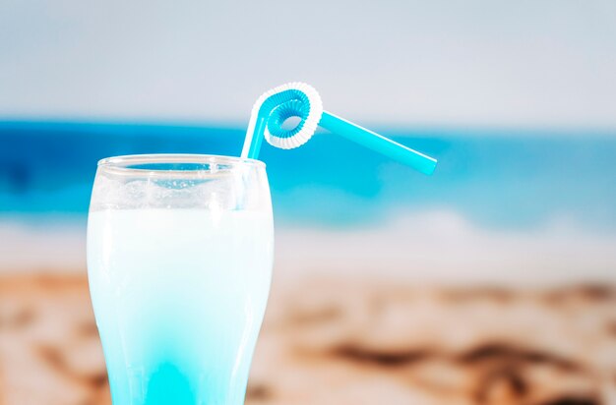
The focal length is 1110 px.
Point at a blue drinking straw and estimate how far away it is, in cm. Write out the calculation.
Pixel: (309, 122)
Edges: (252, 110), (435, 159)
Size in the image = √((435 − 252)² + (159 − 110)²) = 189 px
Real size ≈ 8.1 cm
Distance from the camera = focal length × real size / size in the image = 1110 × 8.1 / 189 = 47.6 cm
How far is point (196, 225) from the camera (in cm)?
43.3
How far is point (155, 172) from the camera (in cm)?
43.5
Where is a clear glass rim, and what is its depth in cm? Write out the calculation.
Pixel: (173, 159)
Edges: (98, 163), (262, 161)
Size in the image = √((262 − 98)² + (163 − 161)²) = 164 px
Real size ≈ 6.5 cm
Distance from the camera = focal length × real size / size in the image = 1110 × 6.5 / 164 = 44.0 cm
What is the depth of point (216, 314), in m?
0.44
